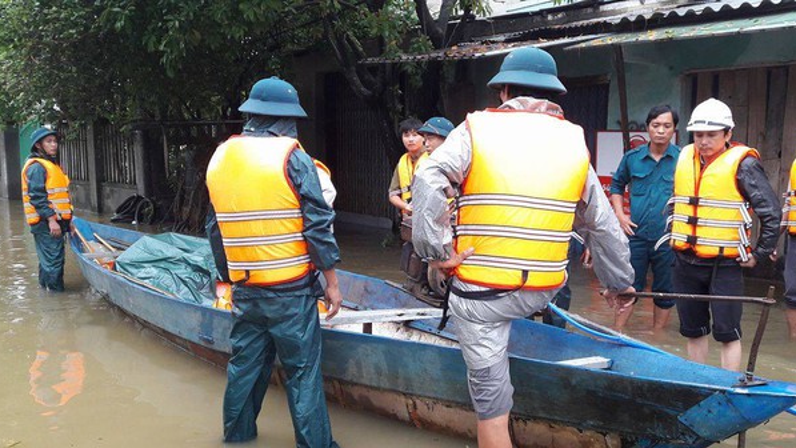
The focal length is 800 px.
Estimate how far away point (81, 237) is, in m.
8.766
